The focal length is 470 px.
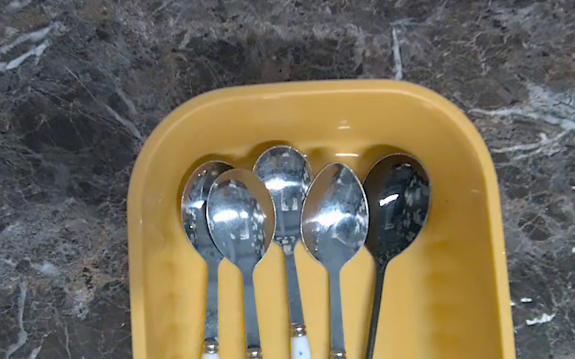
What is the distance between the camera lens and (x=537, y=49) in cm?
30.6

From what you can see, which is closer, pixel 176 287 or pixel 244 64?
pixel 176 287

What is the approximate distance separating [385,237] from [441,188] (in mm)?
37

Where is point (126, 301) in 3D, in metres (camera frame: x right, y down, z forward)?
(-0.091, 0.064, 0.255)

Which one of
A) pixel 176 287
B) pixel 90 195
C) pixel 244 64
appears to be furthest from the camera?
pixel 244 64

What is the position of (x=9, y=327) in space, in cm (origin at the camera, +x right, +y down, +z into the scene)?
(-15.3, 7.6, 24.5)

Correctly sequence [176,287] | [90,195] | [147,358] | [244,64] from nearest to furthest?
[147,358] → [176,287] → [90,195] → [244,64]

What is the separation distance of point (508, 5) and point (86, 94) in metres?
0.256

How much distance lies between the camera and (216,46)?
0.286 m

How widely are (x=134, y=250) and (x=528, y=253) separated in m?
0.224

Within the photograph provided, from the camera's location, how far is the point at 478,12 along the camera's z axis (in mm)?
306

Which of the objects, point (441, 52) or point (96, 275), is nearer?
point (96, 275)

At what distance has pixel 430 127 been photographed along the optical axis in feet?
0.773

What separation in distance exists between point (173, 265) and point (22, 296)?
90 mm

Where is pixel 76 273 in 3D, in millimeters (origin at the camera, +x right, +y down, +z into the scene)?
(-118, 50, 254)

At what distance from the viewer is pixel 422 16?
0.302 m

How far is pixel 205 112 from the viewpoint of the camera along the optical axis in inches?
8.45

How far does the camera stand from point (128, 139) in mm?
271

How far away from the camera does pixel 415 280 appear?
269 mm

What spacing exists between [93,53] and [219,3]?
0.078 meters

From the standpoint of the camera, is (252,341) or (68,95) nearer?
(252,341)

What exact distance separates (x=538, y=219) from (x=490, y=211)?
3.63 inches

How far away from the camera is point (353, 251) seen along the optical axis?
0.254 m
